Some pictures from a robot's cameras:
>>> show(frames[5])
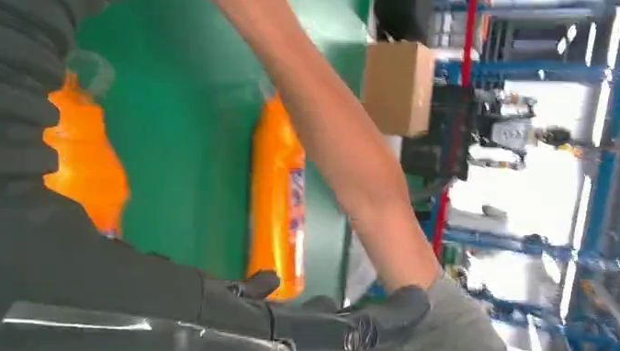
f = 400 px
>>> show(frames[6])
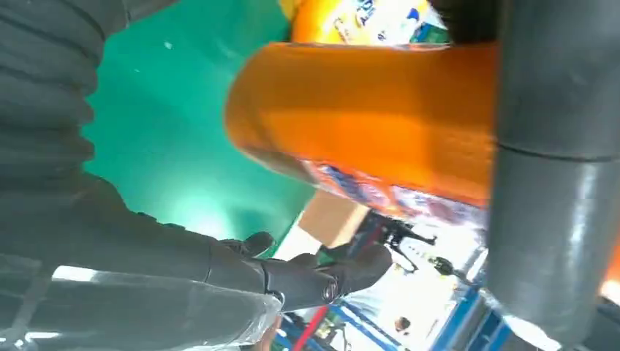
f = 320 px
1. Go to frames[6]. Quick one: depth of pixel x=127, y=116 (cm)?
Pixel x=127, y=116 sits about 28.7 cm away.
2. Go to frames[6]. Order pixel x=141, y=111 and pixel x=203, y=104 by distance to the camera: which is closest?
Pixel x=141, y=111 is nearer.
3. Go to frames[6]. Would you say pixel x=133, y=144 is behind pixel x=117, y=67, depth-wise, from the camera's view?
Yes
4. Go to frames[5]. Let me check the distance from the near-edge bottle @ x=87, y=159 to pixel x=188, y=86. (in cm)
Estimated: 18.0 cm.
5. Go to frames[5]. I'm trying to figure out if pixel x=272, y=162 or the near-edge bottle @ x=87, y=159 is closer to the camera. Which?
Pretty sure it's the near-edge bottle @ x=87, y=159.
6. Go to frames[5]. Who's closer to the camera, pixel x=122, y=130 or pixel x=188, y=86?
pixel x=122, y=130
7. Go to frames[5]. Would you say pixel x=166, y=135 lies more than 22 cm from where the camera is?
Yes
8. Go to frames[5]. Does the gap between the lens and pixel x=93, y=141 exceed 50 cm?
No
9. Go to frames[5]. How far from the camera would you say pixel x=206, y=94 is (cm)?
Roughly 43.6 cm.
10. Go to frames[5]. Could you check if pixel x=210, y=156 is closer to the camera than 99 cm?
Yes
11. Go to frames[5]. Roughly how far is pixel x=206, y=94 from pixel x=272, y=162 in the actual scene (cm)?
They're about 11.0 cm apart.
